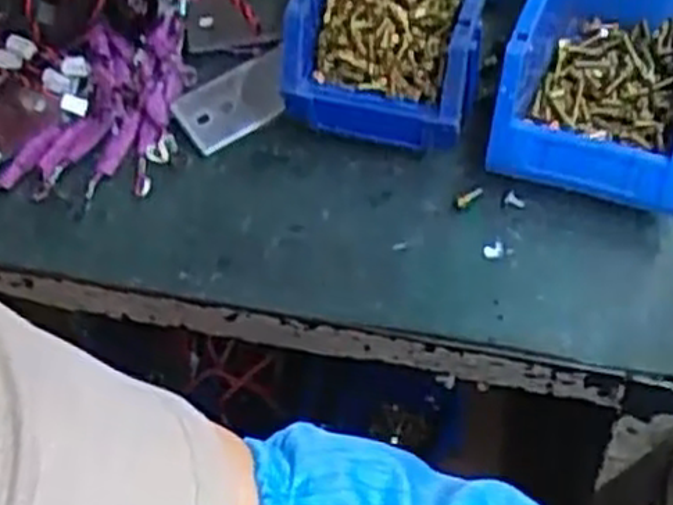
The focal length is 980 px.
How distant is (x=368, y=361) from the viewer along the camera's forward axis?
53.0 centimetres

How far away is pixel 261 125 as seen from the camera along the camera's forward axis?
0.579 m

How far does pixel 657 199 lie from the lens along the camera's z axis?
1.670 ft

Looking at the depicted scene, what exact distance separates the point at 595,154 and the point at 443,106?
87mm

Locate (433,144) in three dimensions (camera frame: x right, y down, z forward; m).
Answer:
(0.055, -0.060, 0.547)

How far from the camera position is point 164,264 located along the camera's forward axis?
549mm

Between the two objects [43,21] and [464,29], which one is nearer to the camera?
[464,29]

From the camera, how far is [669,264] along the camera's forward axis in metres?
0.506

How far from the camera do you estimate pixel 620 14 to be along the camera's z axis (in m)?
0.600

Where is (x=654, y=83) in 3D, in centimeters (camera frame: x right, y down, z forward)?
(18.4, -9.8, 55.6)

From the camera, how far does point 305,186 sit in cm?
56.3

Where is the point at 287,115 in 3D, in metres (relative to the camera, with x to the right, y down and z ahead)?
(-0.026, -0.077, 0.568)

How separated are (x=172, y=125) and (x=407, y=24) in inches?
5.77

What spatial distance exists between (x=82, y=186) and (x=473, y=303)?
231 millimetres

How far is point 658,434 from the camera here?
0.506 metres

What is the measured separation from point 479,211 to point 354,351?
0.105 metres

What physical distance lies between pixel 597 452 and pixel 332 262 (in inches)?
7.32

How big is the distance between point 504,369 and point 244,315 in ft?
0.459

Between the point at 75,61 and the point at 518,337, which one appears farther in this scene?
the point at 75,61

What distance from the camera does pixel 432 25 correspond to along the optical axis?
0.549m
